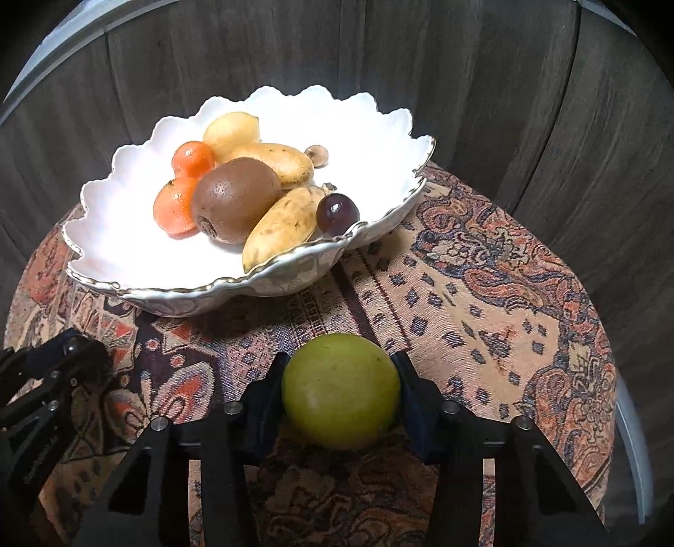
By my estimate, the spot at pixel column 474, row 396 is 11.1 centimeters from the camera.
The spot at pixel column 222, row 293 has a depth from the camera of 9.2 centimeters.
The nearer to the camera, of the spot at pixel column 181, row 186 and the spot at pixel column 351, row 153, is the spot at pixel column 181, row 186.
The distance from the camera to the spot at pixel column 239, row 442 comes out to 6.3 centimeters.
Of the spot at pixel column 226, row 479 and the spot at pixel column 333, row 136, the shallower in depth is the spot at pixel column 226, row 479.
